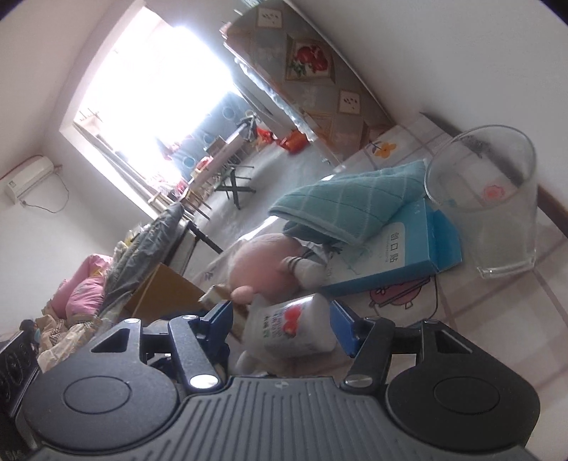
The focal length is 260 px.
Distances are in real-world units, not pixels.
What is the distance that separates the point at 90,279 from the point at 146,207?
2.192m

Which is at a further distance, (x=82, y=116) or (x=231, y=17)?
(x=82, y=116)

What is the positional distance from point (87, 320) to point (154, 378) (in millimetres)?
1213

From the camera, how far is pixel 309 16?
47.1 cm

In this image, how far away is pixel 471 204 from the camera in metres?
0.122

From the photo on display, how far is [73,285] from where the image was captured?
3.697ft

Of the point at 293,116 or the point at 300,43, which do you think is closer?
the point at 300,43

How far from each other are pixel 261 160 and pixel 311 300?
3009mm

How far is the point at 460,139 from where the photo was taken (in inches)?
5.25

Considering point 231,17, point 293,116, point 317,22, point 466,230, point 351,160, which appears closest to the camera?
point 466,230

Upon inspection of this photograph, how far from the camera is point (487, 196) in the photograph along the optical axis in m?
0.119

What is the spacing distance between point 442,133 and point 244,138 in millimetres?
2418

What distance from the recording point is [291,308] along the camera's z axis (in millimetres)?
203

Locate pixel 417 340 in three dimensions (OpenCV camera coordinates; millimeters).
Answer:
(46, 33, 78)

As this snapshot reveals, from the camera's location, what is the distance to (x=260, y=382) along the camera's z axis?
0.183ft

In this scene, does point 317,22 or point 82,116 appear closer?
point 317,22

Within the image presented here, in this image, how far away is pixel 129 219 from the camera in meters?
3.051

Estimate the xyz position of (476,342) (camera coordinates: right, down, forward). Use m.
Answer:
(0.117, 0.060, 0.120)

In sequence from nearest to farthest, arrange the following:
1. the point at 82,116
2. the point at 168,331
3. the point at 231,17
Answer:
the point at 168,331
the point at 231,17
the point at 82,116

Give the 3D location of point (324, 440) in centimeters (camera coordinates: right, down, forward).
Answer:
(0.8, 3.7, 3.9)

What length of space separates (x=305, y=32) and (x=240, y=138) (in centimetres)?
206.7

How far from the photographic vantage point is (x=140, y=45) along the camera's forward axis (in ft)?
8.256

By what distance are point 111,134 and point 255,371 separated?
4.227 m
